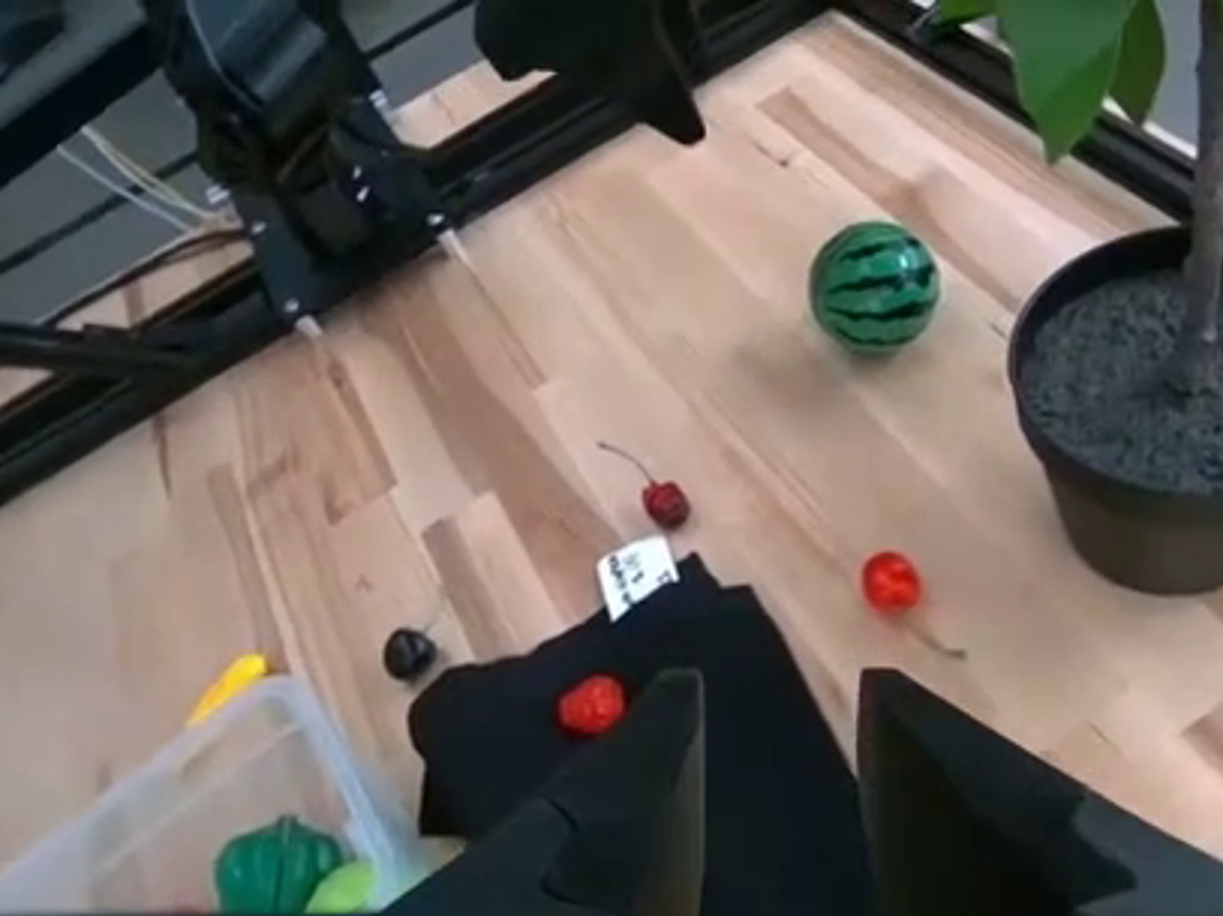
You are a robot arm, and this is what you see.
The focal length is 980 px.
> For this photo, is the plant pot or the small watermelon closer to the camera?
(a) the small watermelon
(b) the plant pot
(b)
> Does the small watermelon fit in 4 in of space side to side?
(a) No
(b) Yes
(b)
